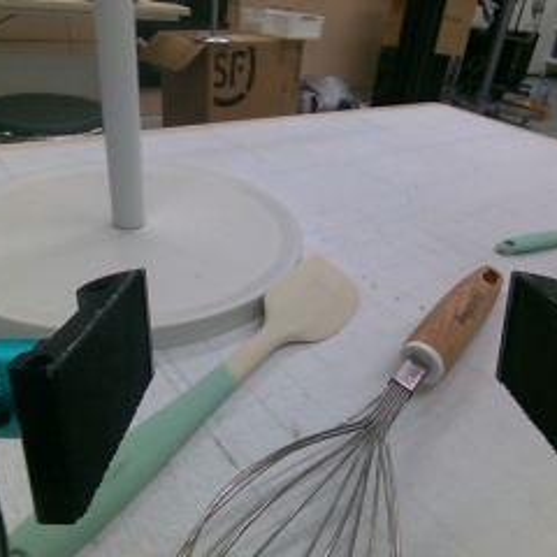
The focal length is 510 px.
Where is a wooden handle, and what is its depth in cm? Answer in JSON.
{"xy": [444, 333], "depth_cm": 22.3}
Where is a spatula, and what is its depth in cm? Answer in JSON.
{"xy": [314, 295], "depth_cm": 26.1}
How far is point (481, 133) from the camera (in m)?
0.610
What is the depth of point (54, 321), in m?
0.221
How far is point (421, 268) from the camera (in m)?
0.318
